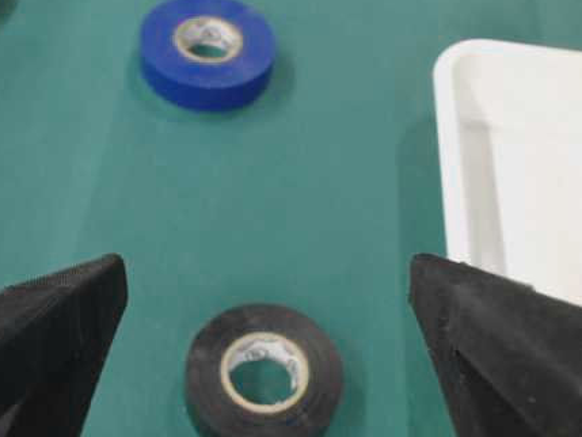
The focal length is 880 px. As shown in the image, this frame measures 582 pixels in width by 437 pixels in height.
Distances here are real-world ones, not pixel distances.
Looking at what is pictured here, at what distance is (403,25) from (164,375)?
27.2cm

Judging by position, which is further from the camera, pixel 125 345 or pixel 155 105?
pixel 155 105

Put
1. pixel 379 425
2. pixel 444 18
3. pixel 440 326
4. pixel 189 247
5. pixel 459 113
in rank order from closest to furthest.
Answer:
pixel 440 326 → pixel 379 425 → pixel 189 247 → pixel 459 113 → pixel 444 18

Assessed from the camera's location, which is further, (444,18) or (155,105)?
(444,18)

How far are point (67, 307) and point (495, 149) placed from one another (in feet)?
1.25

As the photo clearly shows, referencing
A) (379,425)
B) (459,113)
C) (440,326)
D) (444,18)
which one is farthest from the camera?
(444,18)

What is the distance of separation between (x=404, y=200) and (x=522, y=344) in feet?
1.13

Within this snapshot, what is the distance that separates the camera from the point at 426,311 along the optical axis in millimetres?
149

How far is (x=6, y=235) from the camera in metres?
0.40

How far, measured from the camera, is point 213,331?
1.208 feet

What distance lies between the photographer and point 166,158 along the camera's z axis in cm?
44.1

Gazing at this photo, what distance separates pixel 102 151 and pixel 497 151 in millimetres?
208

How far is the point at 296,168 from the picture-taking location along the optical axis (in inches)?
17.67

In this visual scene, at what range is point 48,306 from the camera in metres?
0.12

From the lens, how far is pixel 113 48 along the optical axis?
0.48 meters

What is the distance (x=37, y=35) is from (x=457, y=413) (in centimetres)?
40.4

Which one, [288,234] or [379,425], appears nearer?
[379,425]

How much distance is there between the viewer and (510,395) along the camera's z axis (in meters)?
0.11

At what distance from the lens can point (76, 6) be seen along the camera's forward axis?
50.0cm

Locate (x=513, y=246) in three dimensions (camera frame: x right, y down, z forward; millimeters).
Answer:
(110, 14, 436)

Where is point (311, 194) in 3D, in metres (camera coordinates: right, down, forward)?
(0.010, -0.012, 0.440)

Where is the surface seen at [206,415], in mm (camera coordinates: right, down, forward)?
(-33, 78, 346)
